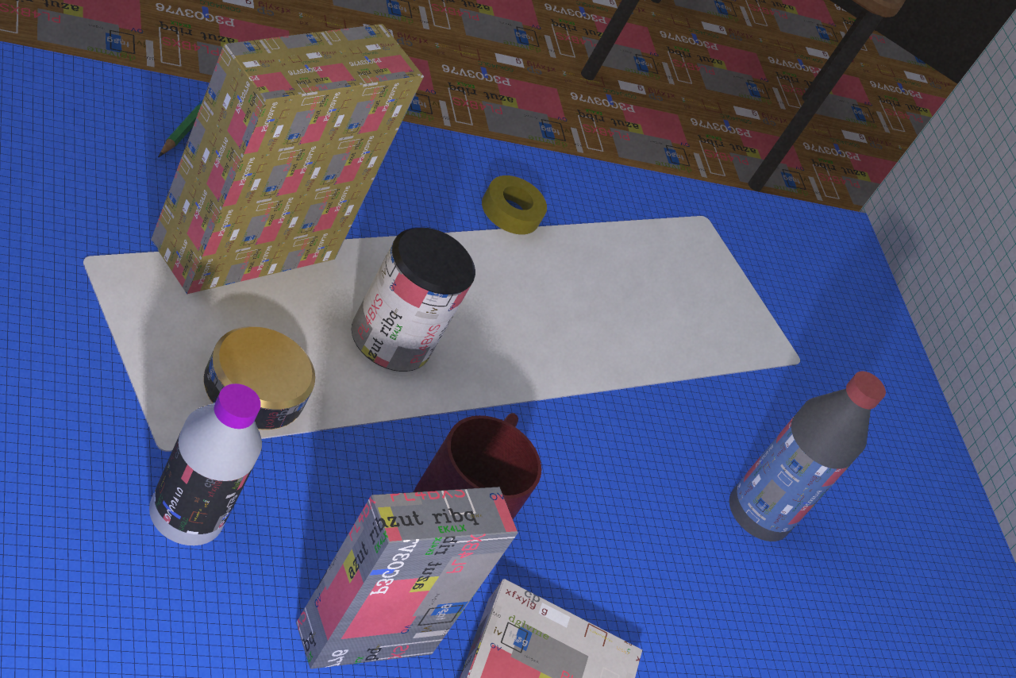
### How far is the can near (263, 372) from the box near (405, 575)?
1. 0.15 metres
2. 0.26 metres
2

### How far is the spot at pixel (347, 574) from the bottle near (806, 459)?
1. 0.91 metres
2. 0.45 metres
3. 0.22 metres
2

### How far is the spot at pixel (753, 48) from the spot at pixel (486, 599)?
1. 1.03 metres
2. 2.39 metres
3. 1.57 metres
2

### How far is the spot at pixel (182, 492) from the spot at pixel (387, 626)?
1. 0.18 metres
2. 0.35 metres
1

### How far is the spot at pixel (420, 142) from the spot at pixel (179, 227)?
1. 0.12 metres
2. 0.20 metres
3. 0.35 metres
3

